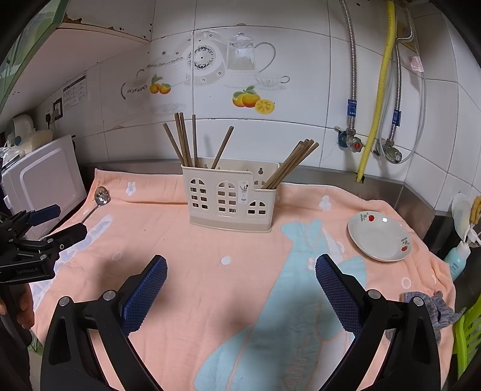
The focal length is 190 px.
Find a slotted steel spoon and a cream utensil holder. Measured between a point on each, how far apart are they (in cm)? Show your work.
Slotted steel spoon: at (101, 197), depth ≈ 47.7 cm
Cream utensil holder: at (230, 200), depth ≈ 37.1 cm
Gap across the image ≈ 42.9 cm
Depth gap = 47.7 - 37.1 = 10.6 cm
Total distance = sqrt(gap across the image^2 + depth gap^2) = sqrt(42.9^2 + 10.6^2) = 44.2 cm
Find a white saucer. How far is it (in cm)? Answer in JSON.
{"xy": [379, 236], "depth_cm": 36.6}
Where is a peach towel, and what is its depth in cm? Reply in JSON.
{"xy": [210, 256], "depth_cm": 34.5}
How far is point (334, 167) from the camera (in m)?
0.44
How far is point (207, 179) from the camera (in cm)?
35.4
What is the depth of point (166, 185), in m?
0.47
